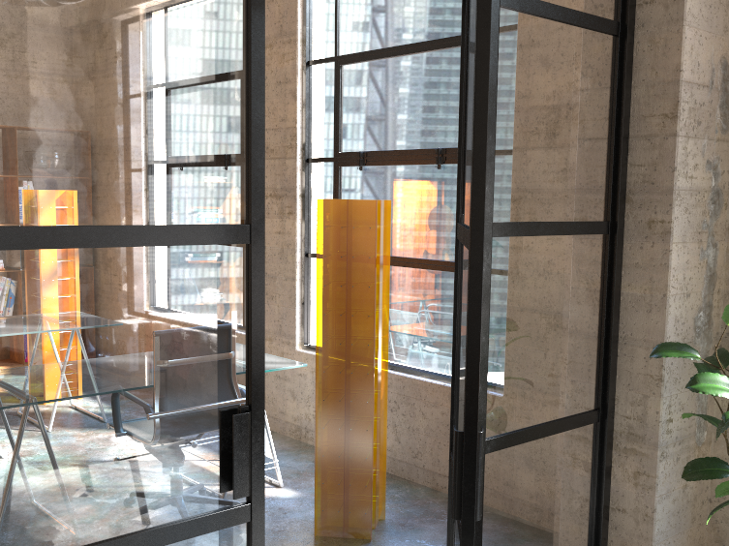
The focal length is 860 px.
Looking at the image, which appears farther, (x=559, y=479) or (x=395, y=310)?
(x=395, y=310)

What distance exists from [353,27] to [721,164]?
2626mm

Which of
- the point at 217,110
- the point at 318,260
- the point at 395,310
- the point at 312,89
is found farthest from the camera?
the point at 312,89

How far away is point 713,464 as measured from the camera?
3.04 metres

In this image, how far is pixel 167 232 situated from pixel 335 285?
1989 millimetres

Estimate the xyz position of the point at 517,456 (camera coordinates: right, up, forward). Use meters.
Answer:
(0.56, -0.67, 3.10)

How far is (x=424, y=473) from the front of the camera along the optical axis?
4919 millimetres

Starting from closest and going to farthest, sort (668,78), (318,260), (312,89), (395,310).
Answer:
(668,78) → (318,260) → (395,310) → (312,89)

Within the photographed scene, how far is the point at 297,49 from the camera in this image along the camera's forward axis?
5634mm

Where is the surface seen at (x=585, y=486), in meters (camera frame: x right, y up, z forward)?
(0.89, -0.86, 3.41)

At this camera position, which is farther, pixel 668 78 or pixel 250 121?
pixel 668 78

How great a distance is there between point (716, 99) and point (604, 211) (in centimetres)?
63

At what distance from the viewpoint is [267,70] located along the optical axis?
232 inches

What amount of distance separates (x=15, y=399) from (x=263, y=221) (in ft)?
2.47

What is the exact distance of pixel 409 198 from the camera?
5018mm

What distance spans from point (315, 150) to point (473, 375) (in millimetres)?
3811

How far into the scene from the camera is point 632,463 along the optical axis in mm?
3394

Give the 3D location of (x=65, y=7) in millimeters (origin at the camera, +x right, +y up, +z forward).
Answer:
(-650, 577, 1909)

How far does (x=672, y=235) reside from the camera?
3.23 meters

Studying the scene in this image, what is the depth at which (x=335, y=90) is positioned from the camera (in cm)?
546

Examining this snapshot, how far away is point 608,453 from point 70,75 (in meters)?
2.52

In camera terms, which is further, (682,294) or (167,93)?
(682,294)

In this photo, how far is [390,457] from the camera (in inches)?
202
